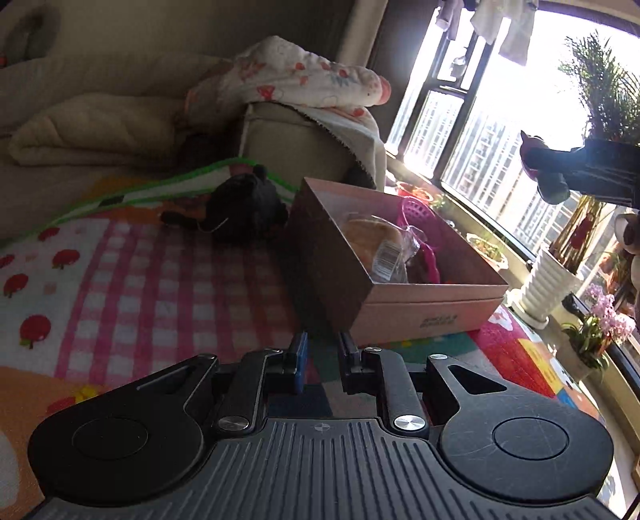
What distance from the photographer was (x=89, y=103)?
473 millimetres

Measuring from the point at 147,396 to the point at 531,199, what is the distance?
254.0 cm

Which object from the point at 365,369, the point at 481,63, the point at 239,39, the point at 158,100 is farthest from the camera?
the point at 481,63

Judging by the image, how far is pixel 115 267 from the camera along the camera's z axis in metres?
0.22

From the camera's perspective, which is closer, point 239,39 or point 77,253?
point 77,253

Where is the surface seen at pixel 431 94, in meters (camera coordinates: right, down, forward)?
(1.201, -1.850, 2.720)

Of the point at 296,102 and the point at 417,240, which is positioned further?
the point at 296,102

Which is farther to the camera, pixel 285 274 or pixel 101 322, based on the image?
pixel 285 274

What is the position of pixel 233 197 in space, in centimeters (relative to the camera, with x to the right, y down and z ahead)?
(-8.7, -6.7, 28.7)

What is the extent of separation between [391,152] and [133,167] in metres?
3.26

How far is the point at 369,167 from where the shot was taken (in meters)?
0.45

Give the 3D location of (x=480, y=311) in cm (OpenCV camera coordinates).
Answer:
(17.5, 5.2, 29.1)

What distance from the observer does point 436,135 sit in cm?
272.5

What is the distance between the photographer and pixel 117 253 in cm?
23.7

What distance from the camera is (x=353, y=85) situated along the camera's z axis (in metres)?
0.49

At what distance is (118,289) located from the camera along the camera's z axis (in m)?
0.21

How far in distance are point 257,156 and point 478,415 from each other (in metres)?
0.45

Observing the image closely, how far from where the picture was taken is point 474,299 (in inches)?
10.63

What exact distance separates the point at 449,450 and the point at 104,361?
205mm

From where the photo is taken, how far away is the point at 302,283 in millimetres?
295

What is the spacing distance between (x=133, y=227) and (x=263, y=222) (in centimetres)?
14.6

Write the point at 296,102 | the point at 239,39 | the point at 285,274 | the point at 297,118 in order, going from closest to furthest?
the point at 285,274
the point at 297,118
the point at 296,102
the point at 239,39

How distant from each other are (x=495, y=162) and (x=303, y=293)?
257.9 centimetres
